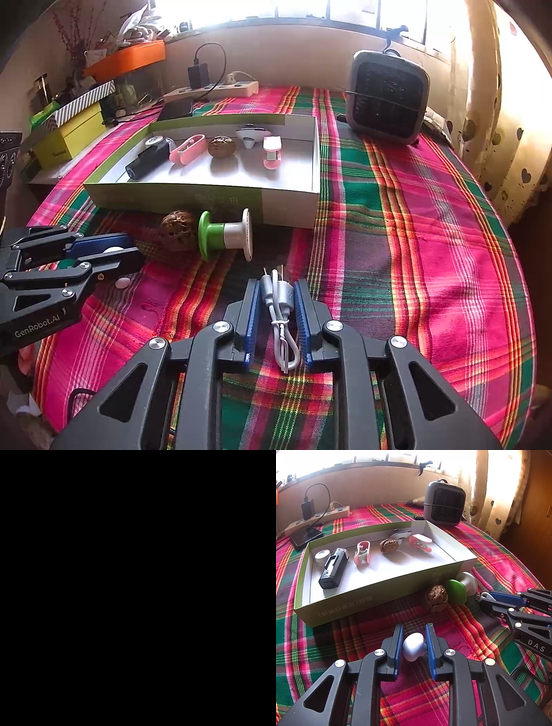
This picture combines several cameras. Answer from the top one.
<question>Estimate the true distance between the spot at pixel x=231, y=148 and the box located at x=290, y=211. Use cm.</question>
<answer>12</answer>
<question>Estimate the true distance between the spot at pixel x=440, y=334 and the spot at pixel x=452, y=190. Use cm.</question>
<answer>20</answer>
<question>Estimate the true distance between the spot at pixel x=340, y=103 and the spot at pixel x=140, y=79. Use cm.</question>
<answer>58</answer>
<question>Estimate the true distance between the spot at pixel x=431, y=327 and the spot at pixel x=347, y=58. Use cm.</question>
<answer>61</answer>
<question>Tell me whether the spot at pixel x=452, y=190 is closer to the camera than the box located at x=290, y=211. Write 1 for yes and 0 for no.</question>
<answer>0</answer>
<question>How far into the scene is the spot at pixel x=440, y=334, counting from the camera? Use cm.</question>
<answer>10</answer>
